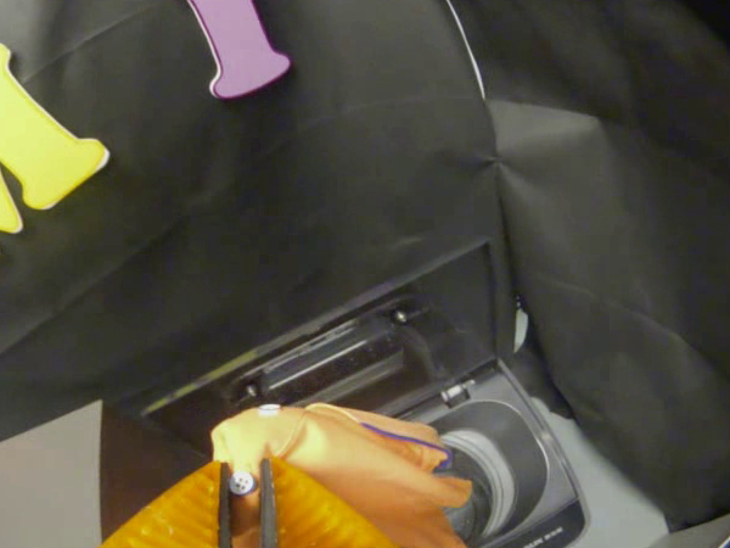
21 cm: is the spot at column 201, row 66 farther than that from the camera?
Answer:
yes
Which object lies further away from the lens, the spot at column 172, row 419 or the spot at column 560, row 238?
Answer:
the spot at column 560, row 238
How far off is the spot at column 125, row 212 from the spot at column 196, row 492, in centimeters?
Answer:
around 53.4 cm
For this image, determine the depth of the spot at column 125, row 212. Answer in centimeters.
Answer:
around 49.8 cm
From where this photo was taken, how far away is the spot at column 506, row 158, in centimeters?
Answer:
around 69.0 cm
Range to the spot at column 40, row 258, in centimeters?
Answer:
around 44.7 cm
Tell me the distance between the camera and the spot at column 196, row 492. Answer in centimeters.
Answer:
around 9.8 cm
